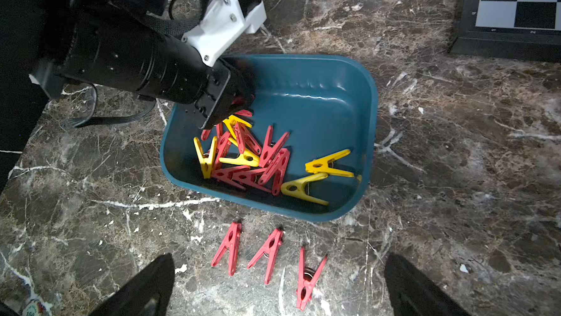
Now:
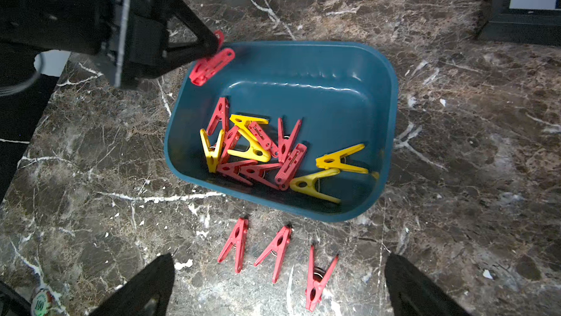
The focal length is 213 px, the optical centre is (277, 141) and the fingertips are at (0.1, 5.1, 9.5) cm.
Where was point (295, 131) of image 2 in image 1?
[283, 137]
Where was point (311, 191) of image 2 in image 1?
[301, 195]
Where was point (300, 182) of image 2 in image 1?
[290, 186]
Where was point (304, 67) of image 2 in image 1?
[293, 78]
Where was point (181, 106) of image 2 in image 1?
[176, 115]
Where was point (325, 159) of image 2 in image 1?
[314, 164]
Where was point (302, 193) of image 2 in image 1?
[293, 196]
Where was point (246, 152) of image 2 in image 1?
[237, 158]
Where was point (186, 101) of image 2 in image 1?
[181, 110]
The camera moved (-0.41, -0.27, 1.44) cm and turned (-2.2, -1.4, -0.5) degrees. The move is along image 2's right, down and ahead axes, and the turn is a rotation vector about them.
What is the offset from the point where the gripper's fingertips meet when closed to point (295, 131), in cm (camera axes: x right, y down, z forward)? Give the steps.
In image 1: (283, 137)
Lens distortion: small
With the camera's turn undone = (283, 137) rotated by (2.2, 1.4, 0.5) degrees = (288, 129)
Disparity in x = 288 - 295 = -7 px, too small to triangulate
Depth by eye ≈ 26.5 cm
Right of the camera = (x - centre x) × depth / focal length = (295 - 277) × 26.5 / 213 = 2.2 cm
Down from the camera = (y - centre y) × depth / focal length = (131 - 141) × 26.5 / 213 = -1.2 cm
Offset = (right, down, depth) - fingertips = (2.2, -1.2, 26.5) - (0.1, 5.1, 9.5) = (2.1, -6.3, 17.0) cm
Between the fingers? no
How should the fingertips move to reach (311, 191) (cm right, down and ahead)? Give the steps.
In image 1: (301, 195)
Lens distortion: small
With the camera's turn undone = (301, 195) rotated by (2.2, 1.4, 0.5) degrees = (306, 187)
Disparity in x = 306 - 311 = -5 px, too small to triangulate
Depth by eye ≈ 23.7 cm
Right of the camera ≈ 3.8 cm
Down from the camera ≈ 5.2 cm
Offset = (right, down, depth) - fingertips = (3.8, 5.2, 23.7) - (0.1, 5.1, 9.5) = (3.7, 0.1, 14.2) cm
Between the fingers? no
